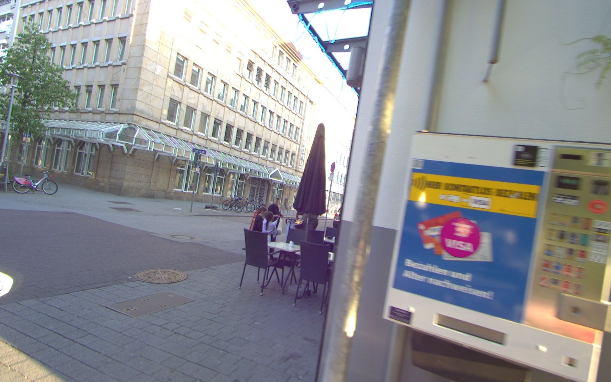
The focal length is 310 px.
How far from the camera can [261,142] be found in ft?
103

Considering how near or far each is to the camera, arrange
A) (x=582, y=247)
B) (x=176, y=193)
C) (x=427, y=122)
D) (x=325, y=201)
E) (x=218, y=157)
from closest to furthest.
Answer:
1. (x=582, y=247)
2. (x=427, y=122)
3. (x=325, y=201)
4. (x=176, y=193)
5. (x=218, y=157)

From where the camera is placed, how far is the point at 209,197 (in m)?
25.8

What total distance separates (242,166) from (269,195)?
7.71 meters

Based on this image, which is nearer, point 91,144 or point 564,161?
point 564,161

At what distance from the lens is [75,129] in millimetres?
19114

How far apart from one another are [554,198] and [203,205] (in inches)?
894

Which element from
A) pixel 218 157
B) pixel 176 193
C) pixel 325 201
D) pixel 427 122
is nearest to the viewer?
pixel 427 122

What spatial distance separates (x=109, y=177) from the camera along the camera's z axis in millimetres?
19823

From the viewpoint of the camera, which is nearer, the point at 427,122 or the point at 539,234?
the point at 539,234

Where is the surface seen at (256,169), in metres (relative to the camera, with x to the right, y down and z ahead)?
(-4.65, -2.61, 28.84)

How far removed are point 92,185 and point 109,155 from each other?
2.32 m

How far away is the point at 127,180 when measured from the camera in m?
19.4

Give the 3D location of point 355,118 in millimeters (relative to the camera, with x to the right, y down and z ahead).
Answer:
(368, -586, 2353)

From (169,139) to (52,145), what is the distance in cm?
960

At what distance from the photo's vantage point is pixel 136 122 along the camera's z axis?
19.4m

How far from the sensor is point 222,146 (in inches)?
1037

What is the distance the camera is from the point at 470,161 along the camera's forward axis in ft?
5.38

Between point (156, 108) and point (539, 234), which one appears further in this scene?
point (156, 108)

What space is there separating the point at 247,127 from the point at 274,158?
5.80 metres

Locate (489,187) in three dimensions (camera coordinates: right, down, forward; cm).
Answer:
(94, -6, 161)

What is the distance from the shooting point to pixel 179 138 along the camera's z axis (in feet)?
72.4

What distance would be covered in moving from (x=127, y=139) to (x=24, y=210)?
10.4 m
